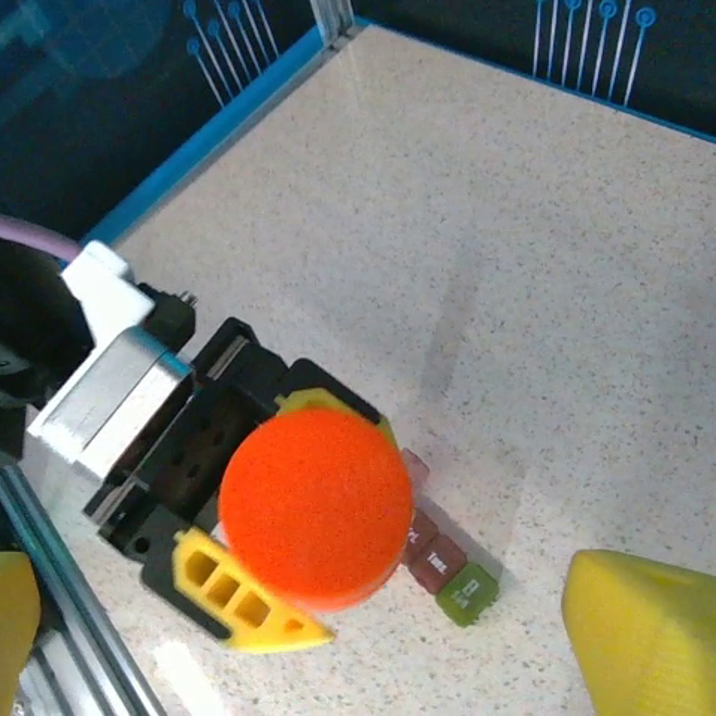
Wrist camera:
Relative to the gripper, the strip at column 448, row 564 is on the right.
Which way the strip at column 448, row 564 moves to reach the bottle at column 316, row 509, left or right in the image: left.
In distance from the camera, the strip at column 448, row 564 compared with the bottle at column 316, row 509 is farther.
